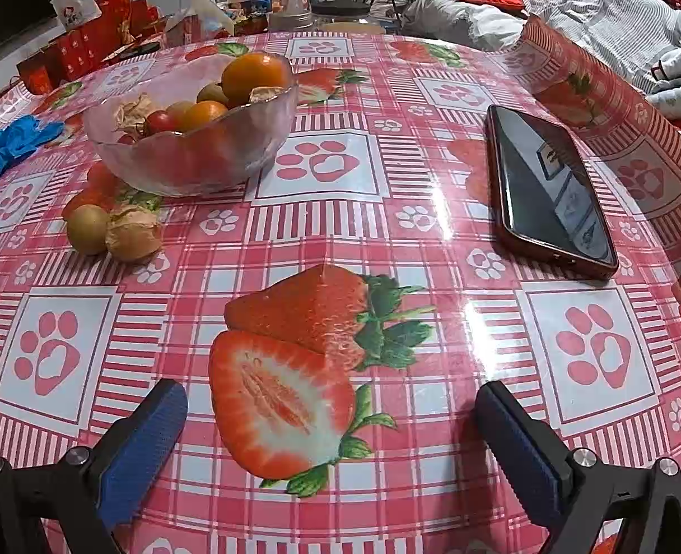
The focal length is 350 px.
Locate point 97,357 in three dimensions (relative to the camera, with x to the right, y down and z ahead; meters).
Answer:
(-0.103, 0.034, 0.118)

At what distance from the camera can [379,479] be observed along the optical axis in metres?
0.097

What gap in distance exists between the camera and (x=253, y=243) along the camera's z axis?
0.511 feet

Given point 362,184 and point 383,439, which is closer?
point 383,439

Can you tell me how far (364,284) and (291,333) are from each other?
3.7 centimetres

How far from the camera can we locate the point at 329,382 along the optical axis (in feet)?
0.386

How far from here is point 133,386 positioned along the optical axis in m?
0.112

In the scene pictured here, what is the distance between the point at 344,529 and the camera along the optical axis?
0.285ft

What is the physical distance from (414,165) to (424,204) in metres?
0.035

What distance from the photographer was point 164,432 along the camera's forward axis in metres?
0.088

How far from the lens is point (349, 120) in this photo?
0.741ft

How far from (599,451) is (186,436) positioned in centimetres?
16.0

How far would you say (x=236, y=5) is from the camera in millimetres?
723

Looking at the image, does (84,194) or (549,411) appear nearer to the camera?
(549,411)

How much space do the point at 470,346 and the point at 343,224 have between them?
0.081 m

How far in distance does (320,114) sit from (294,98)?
0.243 ft

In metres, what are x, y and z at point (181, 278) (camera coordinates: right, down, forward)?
(-0.071, 0.000, 0.143)

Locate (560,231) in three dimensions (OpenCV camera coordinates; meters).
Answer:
(0.116, -0.024, 0.154)

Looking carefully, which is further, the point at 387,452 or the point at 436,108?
the point at 436,108

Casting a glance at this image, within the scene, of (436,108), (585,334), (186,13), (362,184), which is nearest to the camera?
(585,334)

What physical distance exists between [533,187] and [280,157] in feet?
0.498

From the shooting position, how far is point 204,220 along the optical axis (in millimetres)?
165

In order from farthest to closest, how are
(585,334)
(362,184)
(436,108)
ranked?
(436,108) → (362,184) → (585,334)
